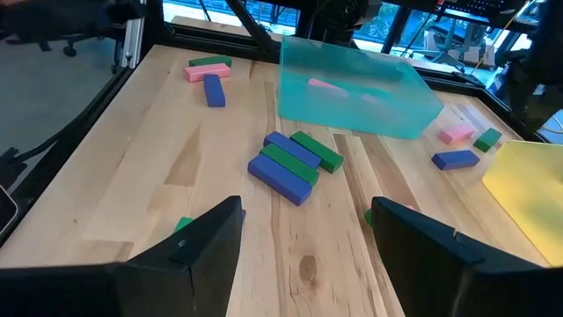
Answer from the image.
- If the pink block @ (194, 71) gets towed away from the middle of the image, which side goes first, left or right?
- left
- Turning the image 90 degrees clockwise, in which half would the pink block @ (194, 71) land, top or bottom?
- top
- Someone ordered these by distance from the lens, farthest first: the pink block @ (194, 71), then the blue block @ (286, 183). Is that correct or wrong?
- correct
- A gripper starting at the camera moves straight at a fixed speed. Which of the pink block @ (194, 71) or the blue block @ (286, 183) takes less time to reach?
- the blue block
